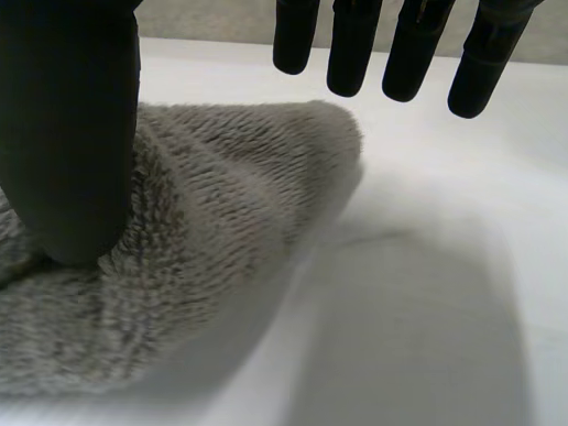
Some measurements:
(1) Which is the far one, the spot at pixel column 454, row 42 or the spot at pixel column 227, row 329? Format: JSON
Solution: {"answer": "spot at pixel column 454, row 42"}
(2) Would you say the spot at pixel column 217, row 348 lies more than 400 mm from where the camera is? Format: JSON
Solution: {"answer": false}
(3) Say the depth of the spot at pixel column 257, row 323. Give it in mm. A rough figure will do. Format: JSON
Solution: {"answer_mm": 233}
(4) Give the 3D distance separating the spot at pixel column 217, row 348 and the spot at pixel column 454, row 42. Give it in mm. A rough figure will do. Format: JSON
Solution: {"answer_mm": 540}
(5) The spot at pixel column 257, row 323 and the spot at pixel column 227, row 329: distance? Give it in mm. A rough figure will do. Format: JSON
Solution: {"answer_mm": 16}
